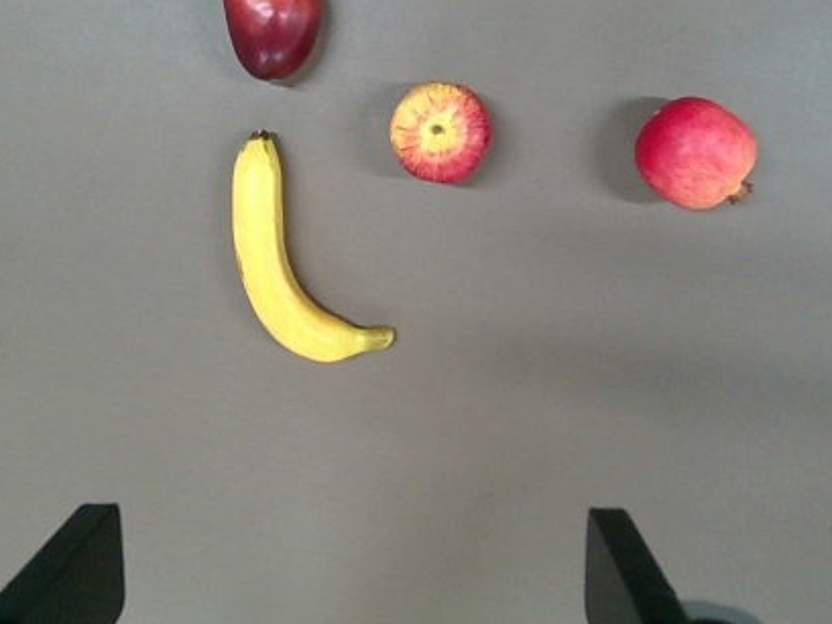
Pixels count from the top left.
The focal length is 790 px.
Operator question: is the banana to the gripper's left in this view?
yep
wrist view, fingers at the apple seen at (440, 131), up or down?
up
Where is the pinkish-red round fruit seen at (696, 151) left-right relative to the gripper fingers, and how far, in cm? Number only. Count right as positive.
20.5
